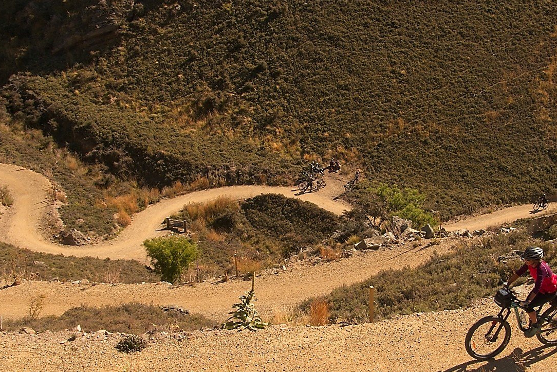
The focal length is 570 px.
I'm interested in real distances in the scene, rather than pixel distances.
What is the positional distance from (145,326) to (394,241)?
1075 centimetres

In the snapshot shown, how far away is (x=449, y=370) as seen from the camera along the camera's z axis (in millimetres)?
9608

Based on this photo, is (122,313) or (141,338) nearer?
(141,338)

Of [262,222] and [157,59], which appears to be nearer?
[262,222]

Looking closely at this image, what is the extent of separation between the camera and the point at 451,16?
38233 millimetres

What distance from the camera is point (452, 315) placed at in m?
11.5

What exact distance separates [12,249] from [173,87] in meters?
17.9

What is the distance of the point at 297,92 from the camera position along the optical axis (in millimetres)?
36809

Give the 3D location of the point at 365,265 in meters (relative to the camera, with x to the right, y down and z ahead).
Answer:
(3.09, 2.82, 19.93)

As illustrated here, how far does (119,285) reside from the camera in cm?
1952

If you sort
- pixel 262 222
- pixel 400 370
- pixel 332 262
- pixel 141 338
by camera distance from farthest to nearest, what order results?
1. pixel 262 222
2. pixel 332 262
3. pixel 141 338
4. pixel 400 370

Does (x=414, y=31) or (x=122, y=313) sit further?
(x=414, y=31)

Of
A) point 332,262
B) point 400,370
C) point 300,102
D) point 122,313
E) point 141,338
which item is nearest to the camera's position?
point 400,370

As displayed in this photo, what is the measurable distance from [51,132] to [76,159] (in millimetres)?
3222

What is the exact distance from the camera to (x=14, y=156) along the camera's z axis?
34.2 m

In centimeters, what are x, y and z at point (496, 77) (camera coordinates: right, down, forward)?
(1376, -683, 3516)

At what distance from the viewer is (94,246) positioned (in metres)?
26.9

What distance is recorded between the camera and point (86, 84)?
39.4 metres

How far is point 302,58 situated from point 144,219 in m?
15.6

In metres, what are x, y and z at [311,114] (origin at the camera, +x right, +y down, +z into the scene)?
(2.12, -4.45, 35.83)

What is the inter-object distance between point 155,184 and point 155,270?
37.0 ft

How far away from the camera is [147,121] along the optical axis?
36581 mm

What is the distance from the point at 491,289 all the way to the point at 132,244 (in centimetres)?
1871
